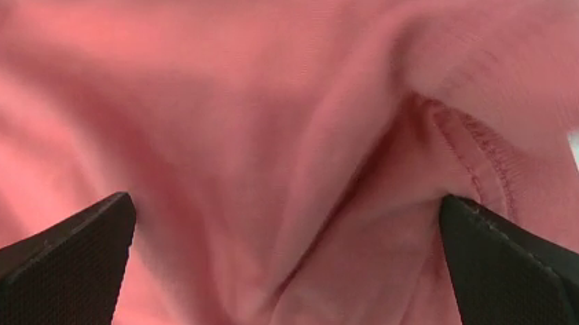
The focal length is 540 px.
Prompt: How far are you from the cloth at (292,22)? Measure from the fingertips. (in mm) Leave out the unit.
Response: 49

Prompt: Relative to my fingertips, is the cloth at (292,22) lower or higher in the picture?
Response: higher

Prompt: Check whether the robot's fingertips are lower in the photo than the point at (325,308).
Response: no

